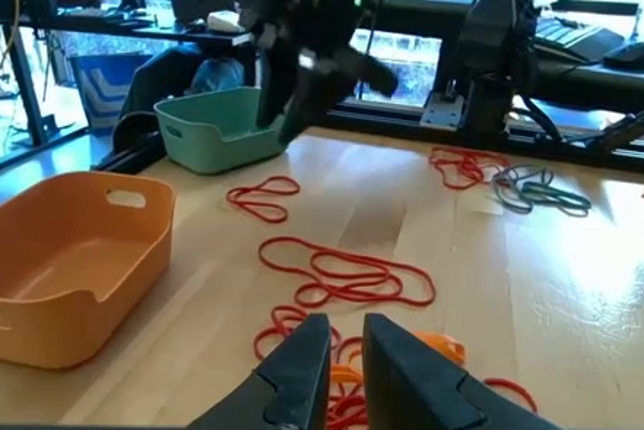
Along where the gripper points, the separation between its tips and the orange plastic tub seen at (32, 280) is 21cm.
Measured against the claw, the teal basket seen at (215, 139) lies left.
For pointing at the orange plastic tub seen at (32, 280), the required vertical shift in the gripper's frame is down.
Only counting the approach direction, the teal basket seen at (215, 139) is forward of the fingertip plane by 40cm.
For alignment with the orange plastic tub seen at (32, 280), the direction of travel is left.
